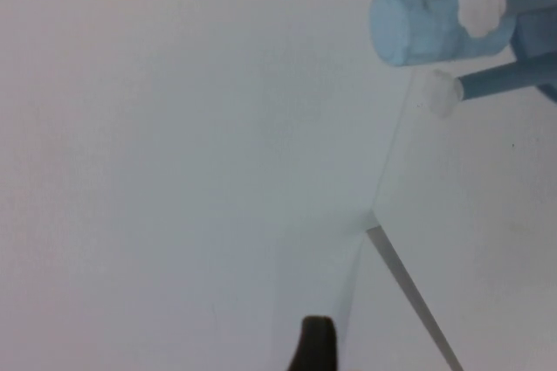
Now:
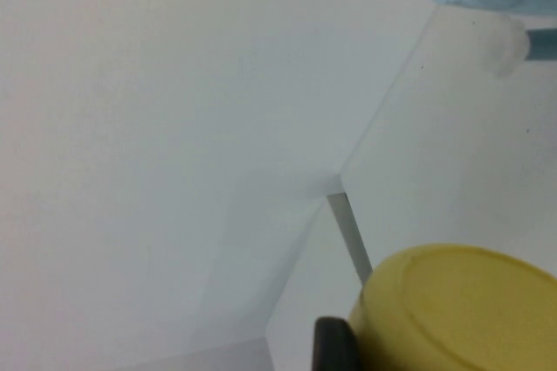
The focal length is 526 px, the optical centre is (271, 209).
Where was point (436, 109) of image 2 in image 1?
[440, 138]
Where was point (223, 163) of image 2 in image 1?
[261, 219]
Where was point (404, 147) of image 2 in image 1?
[422, 175]
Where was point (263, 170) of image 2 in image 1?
[299, 219]
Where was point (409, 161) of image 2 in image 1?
[428, 188]
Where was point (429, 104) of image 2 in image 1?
[433, 134]
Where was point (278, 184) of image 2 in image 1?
[316, 229]
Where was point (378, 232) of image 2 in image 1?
[418, 257]
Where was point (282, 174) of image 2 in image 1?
[317, 219]
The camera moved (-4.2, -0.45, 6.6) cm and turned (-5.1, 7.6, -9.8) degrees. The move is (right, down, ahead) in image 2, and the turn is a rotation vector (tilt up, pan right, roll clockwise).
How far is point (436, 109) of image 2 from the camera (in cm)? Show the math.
Match in image 1: (440, 138)
Lens distortion: small
Without the rotation = (440, 138) rotated by (5.1, -7.6, 9.8) degrees = (381, 117)
Parallax in x = 381 - 436 = -55 px
Pixels from centre = 381 - 271 = 110 px
Depth = (focal length × move right - pixels from centre × move ahead) / parallax = (526 × (-4.2) - 110 × 6.6) / (-55) = (-2209.2 - 726) / (-55) = -2935.2 / (-55) = 53.4 cm
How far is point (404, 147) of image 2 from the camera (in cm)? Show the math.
Match in image 1: (422, 175)
Lens distortion: small
Without the rotation = (422, 175) rotated by (5.1, -7.6, 9.8) degrees = (357, 149)
Parallax in x = 357 - 404 = -47 px
Pixels from centre = 357 - 271 = 86 px
Depth = (focal length × move right - pixels from centre × move ahead) / parallax = (526 × (-4.2) - 86 × 6.6) / (-47) = (-2209.2 - 567.6) / (-47) = -2776.8 / (-47) = 59.1 cm
